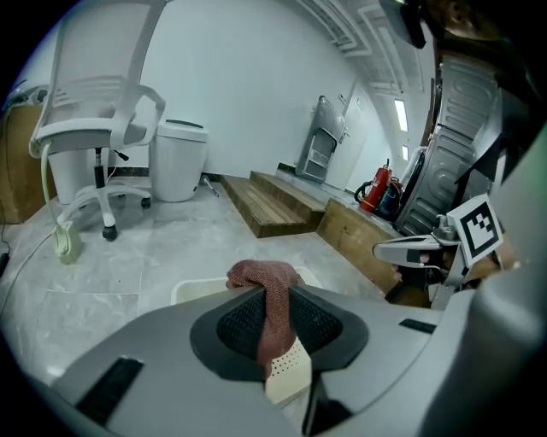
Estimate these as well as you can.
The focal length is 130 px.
- depth excess of the white bin at (179, 159) over the towel at (271, 303) (cm): 48.2
- point (276, 191) observed depth (cm): 111.5
- estimated depth of point (378, 121) (cm): 225.8
